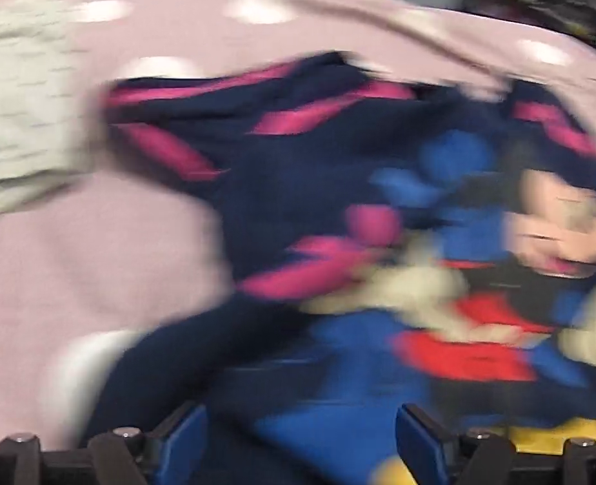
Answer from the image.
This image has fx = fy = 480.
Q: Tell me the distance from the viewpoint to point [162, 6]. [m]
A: Looks like 0.545 metres.
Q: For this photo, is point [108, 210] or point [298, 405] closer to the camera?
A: Point [298, 405], by the look of it.
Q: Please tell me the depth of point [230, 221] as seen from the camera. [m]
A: The depth is 0.308 metres.
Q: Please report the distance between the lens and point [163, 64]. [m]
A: About 0.455 metres from the camera.
